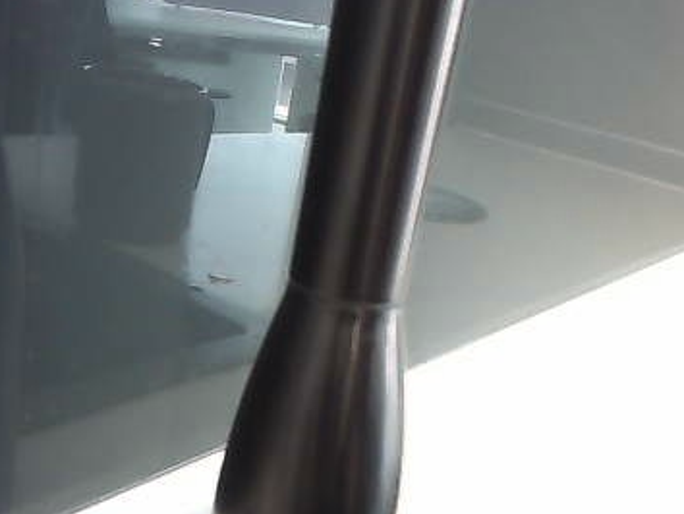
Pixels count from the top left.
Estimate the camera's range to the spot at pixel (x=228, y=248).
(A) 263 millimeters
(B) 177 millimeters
(A)
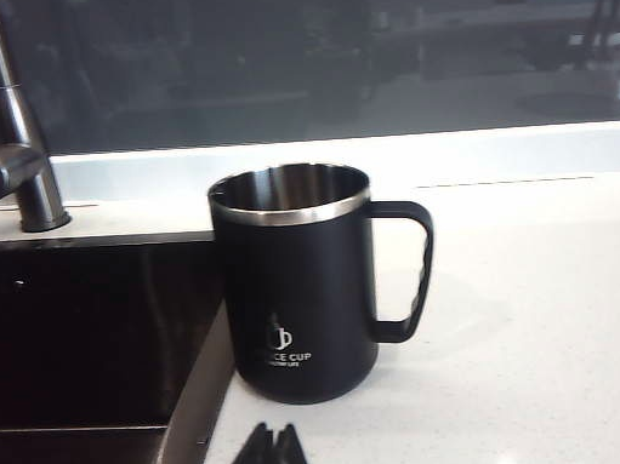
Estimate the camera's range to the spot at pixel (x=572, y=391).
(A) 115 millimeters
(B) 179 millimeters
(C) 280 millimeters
(C)
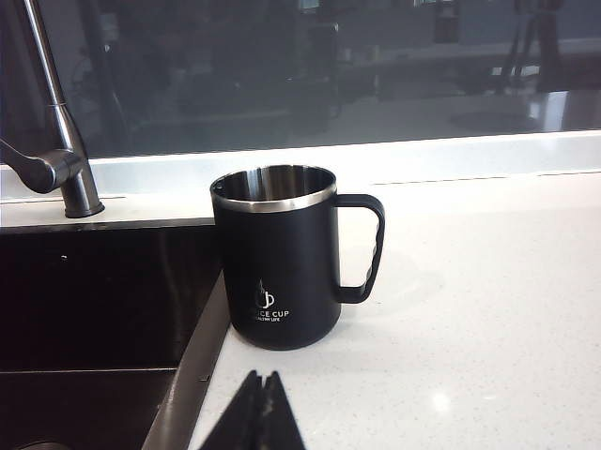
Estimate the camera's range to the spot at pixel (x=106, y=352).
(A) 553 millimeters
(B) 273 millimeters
(A)
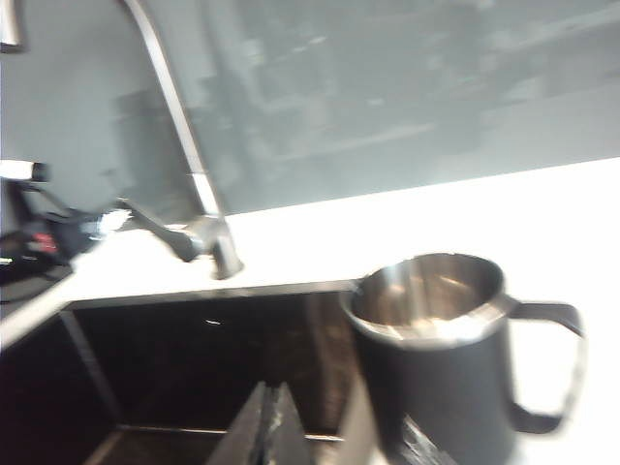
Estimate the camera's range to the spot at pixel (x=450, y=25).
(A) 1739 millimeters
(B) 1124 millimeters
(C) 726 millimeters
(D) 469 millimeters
(D)
